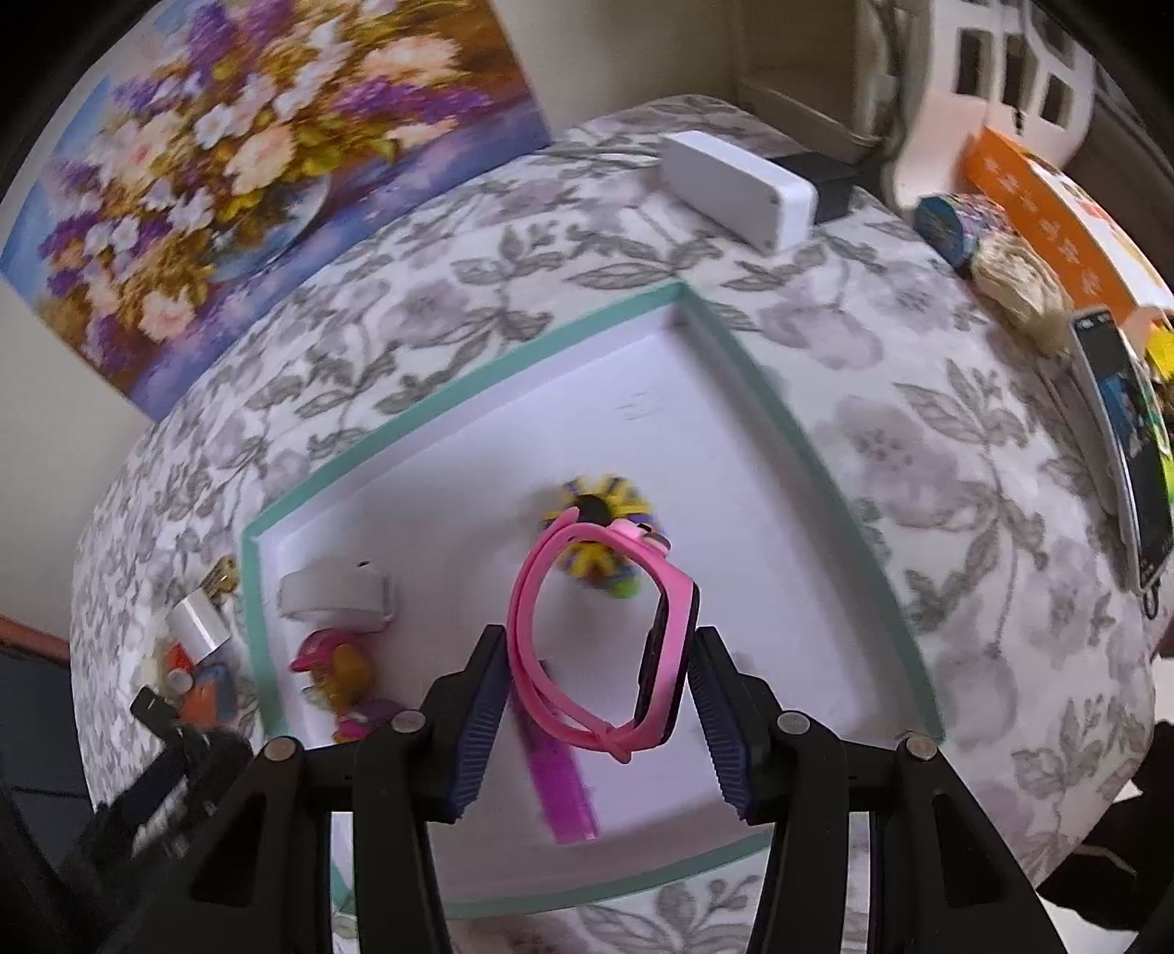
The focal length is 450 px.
Operator: If you spun the picture half a turn, which of the colourful spinner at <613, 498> or the pink watch would sit lower in the frame?
Robot: the colourful spinner
Operator: Moving the white case at <764, 203> which way, right or left, would make it less off-centre in the picture?
Robot: left
Operator: Pushing the white case at <764, 203> leftward: does that bring it nearer the image centre?
Robot: yes
